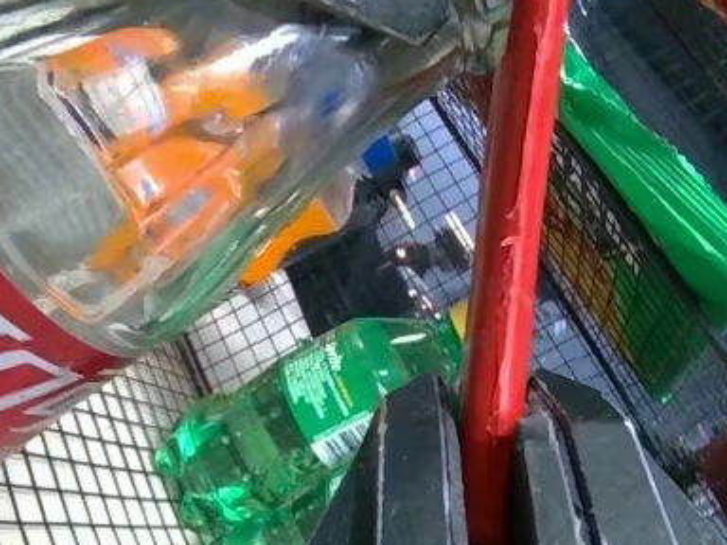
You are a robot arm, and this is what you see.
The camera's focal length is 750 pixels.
pixel (61, 511) vs pixel (67, 110), which is further away
=> Pixel (61, 511)
What's the depth to pixel (602, 318)?
=> 32.7 cm
Estimate depth: pixel (245, 491).
=> 32.2 cm
Pixel (483, 288) — depth?
=> 8.4 cm
Would you say pixel (192, 441) or pixel (230, 362) is farther from the camera?
=> Pixel (230, 362)
Estimate the true distance between pixel (67, 110) and pixel (61, 511).
=> 20.1 cm
